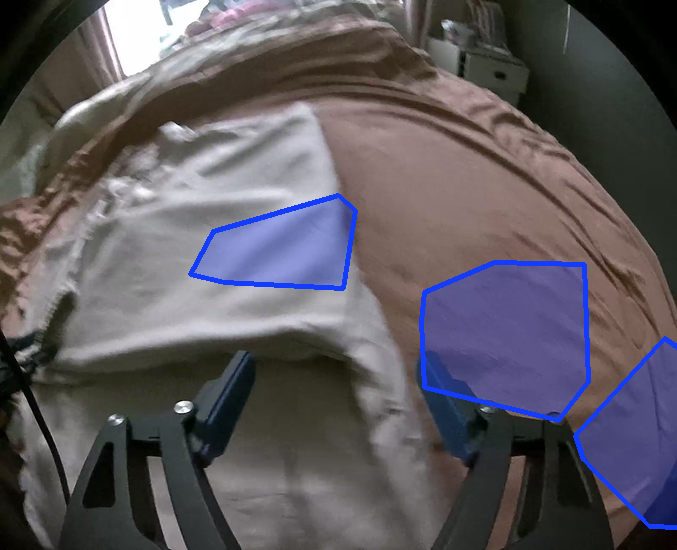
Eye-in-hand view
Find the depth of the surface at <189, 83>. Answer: 14.0 in.
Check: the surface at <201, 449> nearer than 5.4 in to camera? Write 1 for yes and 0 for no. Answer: 1
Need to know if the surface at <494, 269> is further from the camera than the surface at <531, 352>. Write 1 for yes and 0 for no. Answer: 1
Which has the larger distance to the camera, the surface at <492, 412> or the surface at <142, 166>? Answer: The surface at <142, 166>.
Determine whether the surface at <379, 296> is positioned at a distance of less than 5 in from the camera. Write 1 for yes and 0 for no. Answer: 0
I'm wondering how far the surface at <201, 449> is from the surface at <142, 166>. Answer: 15.5 in.
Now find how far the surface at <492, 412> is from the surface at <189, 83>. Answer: 25.1 in.
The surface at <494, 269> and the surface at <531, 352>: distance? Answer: 2.7 in.
